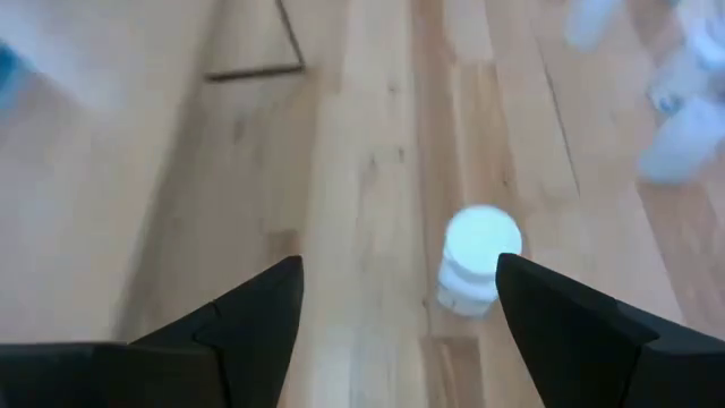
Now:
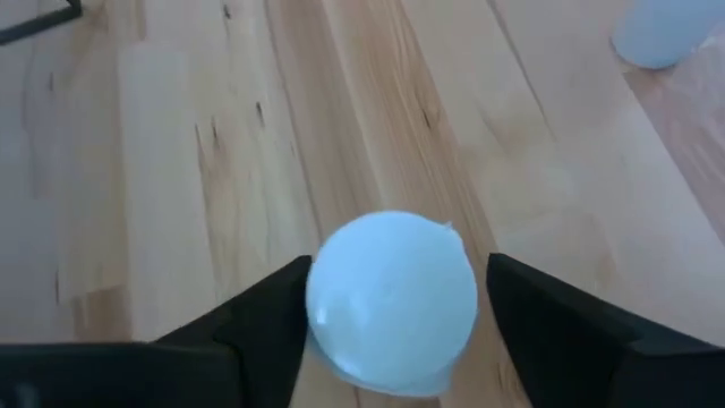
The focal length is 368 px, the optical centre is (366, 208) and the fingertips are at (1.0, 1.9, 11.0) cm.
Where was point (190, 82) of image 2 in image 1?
[362, 126]
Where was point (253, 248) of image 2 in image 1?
[383, 235]
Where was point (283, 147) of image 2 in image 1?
[412, 179]
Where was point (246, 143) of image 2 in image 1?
[389, 170]
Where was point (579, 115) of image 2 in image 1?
[601, 202]
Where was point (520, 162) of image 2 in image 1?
[557, 219]
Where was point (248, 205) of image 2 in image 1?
[384, 208]
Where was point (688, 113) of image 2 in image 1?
[675, 219]
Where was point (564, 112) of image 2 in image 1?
[592, 198]
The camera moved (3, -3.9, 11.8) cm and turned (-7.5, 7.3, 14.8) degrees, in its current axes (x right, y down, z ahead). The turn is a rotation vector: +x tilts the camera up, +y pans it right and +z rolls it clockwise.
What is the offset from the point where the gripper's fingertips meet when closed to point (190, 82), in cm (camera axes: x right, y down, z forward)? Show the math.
In image 1: (362, 126)
Lens distortion: small
With the camera's turn undone = (362, 126) rotated by (7.5, -7.3, -14.8) degrees = (286, 83)
Shift in x = 286 - 190 = 96 px
Pixels from centre = 286 - 366 = -80 px
Depth = (focal length * move right - pixels from centre * move ahead) / shift = (368 * 3 - (-80) * 11.8) / 96 = (1104 - (-944)) / 96 = 2048 / 96 = 21.3 cm
Right of the camera = (x - centre x) * depth / focal length = (190 - 366) * 21.3 / 368 = -10.2 cm
Down from the camera = (y - centre y) * depth / focal length = (82 - 208) * 21.3 / 368 = -7.3 cm
Offset = (right, down, depth) - fingertips = (-10.2, -7.3, 21.3) - (1.0, 1.9, 11.0) = (-11.2, -9.2, 10.3) cm
Would the fingertips close on that exact spot? no
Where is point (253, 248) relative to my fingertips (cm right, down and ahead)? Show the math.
In image 1: (383, 235)
Lens distortion: small
With the camera's turn undone = (383, 235) rotated by (7.5, -7.3, -14.8) degrees = (337, 188)
Shift in x = 337 - 253 = 84 px
Pixels from centre = 337 - 366 = -29 px
Depth = (focal length * move right - pixels from centre * move ahead) / shift = (368 * 3 - (-29) * 11.8) / 84 = (1104 - (-342.2)) / 84 = 1446.2 / 84 = 17.2 cm
Right of the camera = (x - centre x) * depth / focal length = (253 - 366) * 17.2 / 368 = -5.3 cm
Down from the camera = (y - centre y) * depth / focal length = (248 - 208) * 17.2 / 368 = 1.9 cm
Offset = (right, down, depth) - fingertips = (-5.3, 1.9, 17.2) - (1.0, 1.9, 11.0) = (-6.3, 0.0, 6.2) cm
Would the fingertips close on that exact spot? no
